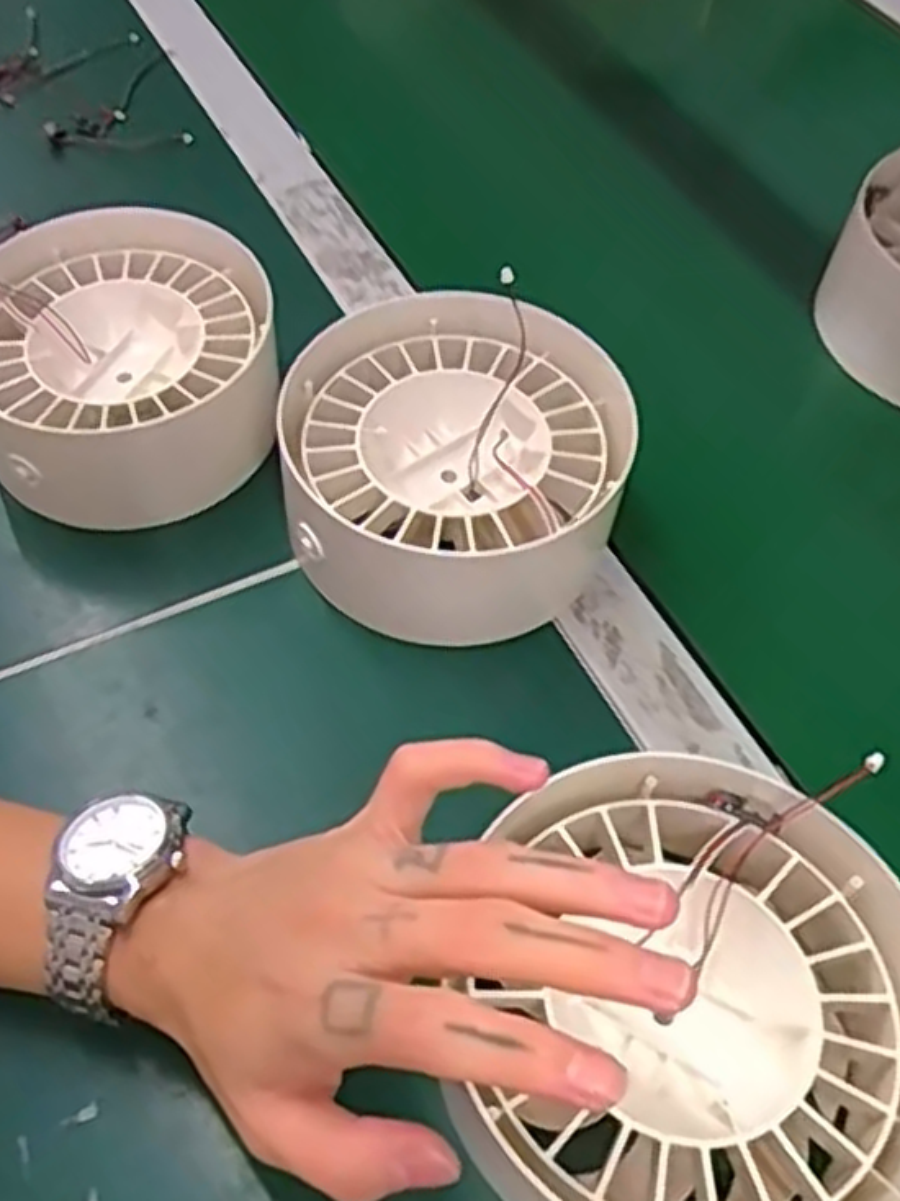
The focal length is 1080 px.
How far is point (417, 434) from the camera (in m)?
0.423
